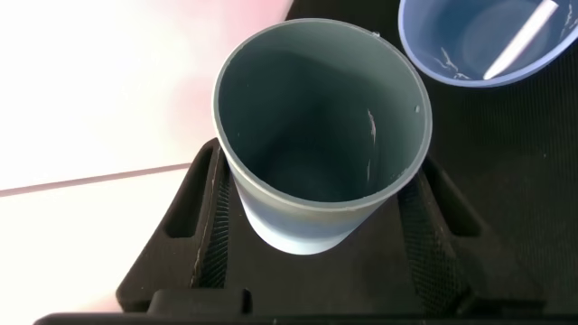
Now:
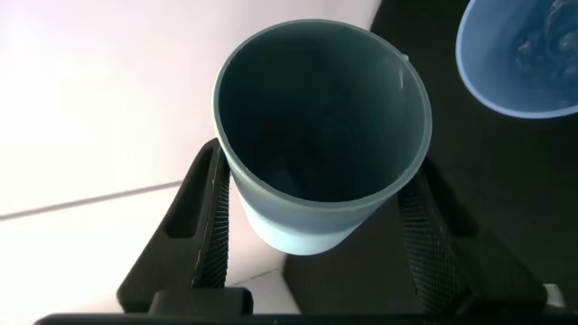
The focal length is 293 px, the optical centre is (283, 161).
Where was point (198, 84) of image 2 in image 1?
[71, 45]
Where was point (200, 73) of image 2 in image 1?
[75, 30]
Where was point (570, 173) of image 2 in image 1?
[469, 157]
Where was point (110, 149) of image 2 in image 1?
out of view
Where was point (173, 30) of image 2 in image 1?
out of view
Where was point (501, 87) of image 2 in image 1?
[432, 65]
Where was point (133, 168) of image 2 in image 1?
out of view
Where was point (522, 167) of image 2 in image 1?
[431, 155]
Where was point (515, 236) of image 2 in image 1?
hidden
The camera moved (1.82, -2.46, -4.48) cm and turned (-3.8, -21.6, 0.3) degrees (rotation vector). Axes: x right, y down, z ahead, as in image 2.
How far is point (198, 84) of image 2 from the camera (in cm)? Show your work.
In image 1: (71, 45)
Lens distortion: small
Without the rotation = (71, 45) rotated by (3.8, 21.6, -0.3) degrees = (205, 44)
Parallax in y = 44 - 84 = -40 px
Pixels from centre = 44 - 161 = -117 px
Depth = (focal length * move down - pixels from centre * move ahead) / parallax = (293 * (-2.46) - (-117) * (-4.48)) / (-40) = (-720.78 - 524.16) / (-40) = -1244.94 / (-40) = 31.1 cm
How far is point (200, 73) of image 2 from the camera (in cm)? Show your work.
In image 1: (75, 30)
Lens distortion: small
Without the rotation = (75, 30) rotated by (3.8, 21.6, -0.3) degrees = (207, 30)
Parallax in y = 30 - 73 = -43 px
Pixels from centre = 30 - 161 = -131 px
Depth = (focal length * move down - pixels from centre * move ahead) / parallax = (293 * (-2.46) - (-131) * (-4.48)) / (-43) = (-720.78 - 586.88) / (-43) = -1307.66 / (-43) = 30.4 cm
